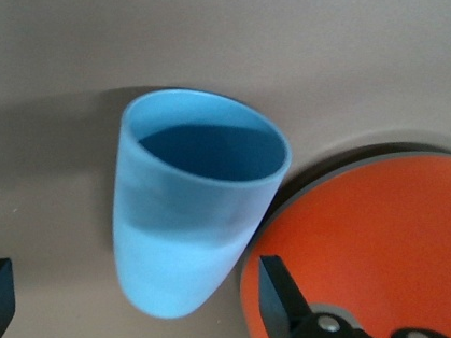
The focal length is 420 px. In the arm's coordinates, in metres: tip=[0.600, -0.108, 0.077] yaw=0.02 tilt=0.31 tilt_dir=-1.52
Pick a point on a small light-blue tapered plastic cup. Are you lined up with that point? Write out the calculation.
Small light-blue tapered plastic cup: pixel (188, 200)
Where the gripper would land: (138, 227)
Offset right in the picture ≈ 0.020 m
Offset up in the picture ≈ 0.020 m
Picture right, in the arm's axes = (cos(yaw), sin(yaw)) = (cos(0.02), sin(0.02)) = (1.000, 0.020)
Picture up, in the arm's axes = (-sin(yaw), cos(yaw)) = (-0.020, 1.000)
Move = offset right * picture right + offset up * picture up = 0.020 * (1.000, 0.020) + 0.020 * (-0.020, 1.000) = (0.020, 0.020) m
Goal = tip + move = (0.600, -0.108) + (0.020, 0.020) = (0.620, -0.088) m
Length of the move = sqrt(0.020^2 + 0.020^2) = 0.028 m
Lined up (within 0.02 m)? 0.028 >= 0.02, so no
